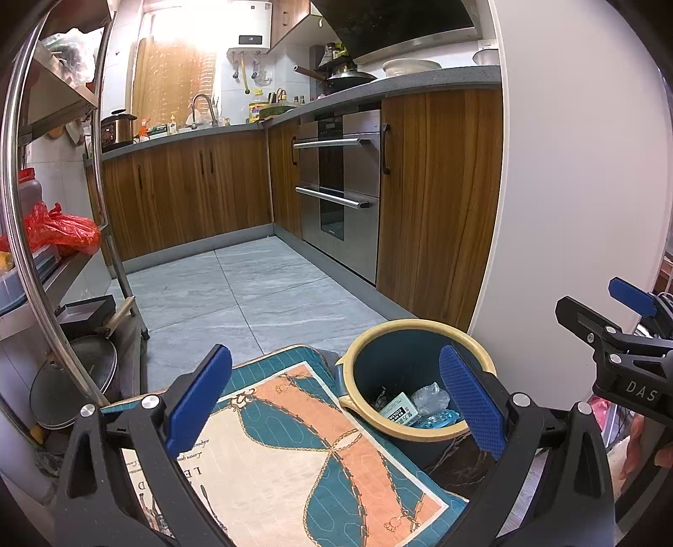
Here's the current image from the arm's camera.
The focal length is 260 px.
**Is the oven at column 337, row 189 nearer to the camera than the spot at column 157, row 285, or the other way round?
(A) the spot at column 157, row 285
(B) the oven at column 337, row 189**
(B) the oven at column 337, row 189

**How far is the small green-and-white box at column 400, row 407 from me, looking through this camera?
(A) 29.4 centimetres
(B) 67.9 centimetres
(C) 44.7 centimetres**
(C) 44.7 centimetres

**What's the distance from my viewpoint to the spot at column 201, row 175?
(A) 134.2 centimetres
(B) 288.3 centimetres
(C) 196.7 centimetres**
(A) 134.2 centimetres

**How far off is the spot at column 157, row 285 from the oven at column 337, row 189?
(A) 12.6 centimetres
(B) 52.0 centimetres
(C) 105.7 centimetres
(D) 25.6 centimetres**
(C) 105.7 centimetres

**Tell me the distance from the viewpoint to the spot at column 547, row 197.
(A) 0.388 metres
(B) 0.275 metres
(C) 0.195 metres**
(B) 0.275 metres

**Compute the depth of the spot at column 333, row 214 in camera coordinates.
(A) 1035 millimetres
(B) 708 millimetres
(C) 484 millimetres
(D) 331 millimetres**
(A) 1035 millimetres

